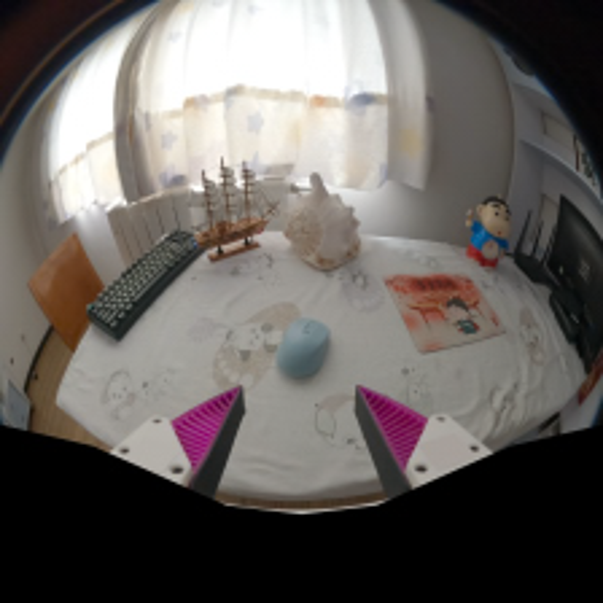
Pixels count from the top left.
Input: What's the grasp width for the mouse at (302,351)? In m, please.
Output: ~0.059 meters
Input: Find the distance between the mouse at (302,351) and the camera. In m, please.
Output: ~0.305 meters
Input: From this vantage point, how far off is the dark keyboard at (119,305)? In m, please.
Output: ~0.345 meters
